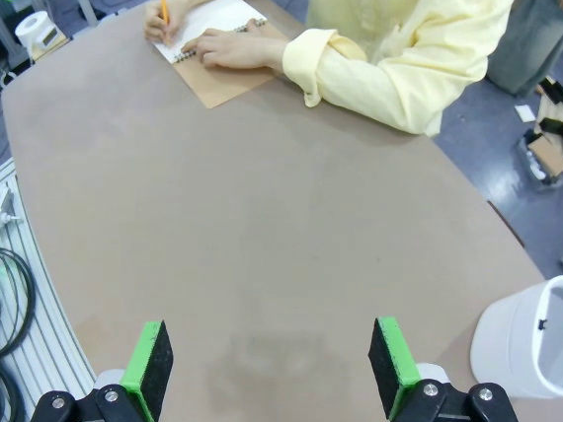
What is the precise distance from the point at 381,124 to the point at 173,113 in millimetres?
330

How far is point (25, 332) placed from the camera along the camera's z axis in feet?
1.711

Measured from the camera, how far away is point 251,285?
43.6 cm

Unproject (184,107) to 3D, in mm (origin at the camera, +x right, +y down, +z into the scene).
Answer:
(-155, -167, 547)

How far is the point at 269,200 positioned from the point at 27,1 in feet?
8.070

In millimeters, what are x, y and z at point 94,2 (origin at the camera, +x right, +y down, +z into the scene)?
(-1372, -1568, 2085)

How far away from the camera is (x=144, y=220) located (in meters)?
0.467

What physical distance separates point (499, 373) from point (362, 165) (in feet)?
1.108

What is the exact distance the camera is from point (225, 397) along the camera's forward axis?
37.9 centimetres

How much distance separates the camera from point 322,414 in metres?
0.373

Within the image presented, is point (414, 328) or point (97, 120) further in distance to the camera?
point (97, 120)

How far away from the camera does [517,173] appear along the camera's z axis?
5.253 ft

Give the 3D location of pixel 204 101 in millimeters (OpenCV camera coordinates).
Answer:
(-122, -178, 552)

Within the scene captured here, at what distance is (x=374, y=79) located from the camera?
485 millimetres

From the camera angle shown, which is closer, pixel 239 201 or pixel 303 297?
pixel 303 297

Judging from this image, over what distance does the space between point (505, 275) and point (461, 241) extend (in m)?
0.088

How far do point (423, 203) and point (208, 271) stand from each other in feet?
1.022

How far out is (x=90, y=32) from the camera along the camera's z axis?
64.2 cm

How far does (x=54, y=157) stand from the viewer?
0.508m

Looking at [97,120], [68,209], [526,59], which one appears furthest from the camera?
[526,59]

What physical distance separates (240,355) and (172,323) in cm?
9.3

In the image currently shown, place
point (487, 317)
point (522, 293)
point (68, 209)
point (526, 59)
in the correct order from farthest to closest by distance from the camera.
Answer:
point (526, 59) > point (68, 209) > point (487, 317) > point (522, 293)

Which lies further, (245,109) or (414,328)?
(245,109)
